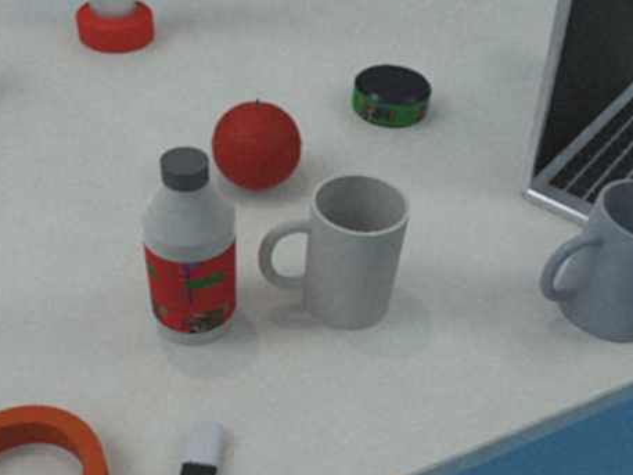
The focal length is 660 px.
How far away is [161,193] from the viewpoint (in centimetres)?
41.6

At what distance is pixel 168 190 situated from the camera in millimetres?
412

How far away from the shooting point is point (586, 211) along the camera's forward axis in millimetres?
621

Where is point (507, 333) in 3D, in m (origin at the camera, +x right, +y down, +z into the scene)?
(0.148, 0.074, 0.514)

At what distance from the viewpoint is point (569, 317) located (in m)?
0.528

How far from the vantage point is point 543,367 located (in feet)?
1.611

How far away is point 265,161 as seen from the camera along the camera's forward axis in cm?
57.7

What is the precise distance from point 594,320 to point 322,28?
562 mm

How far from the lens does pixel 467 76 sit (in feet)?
2.722

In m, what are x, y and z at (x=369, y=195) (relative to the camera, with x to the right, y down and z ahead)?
(0.039, -0.031, 0.499)

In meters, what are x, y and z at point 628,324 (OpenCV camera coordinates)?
(0.234, 0.066, 0.501)

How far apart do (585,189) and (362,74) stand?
264 millimetres

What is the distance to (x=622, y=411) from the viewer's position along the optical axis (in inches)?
50.58

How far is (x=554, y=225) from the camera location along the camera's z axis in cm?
62.1
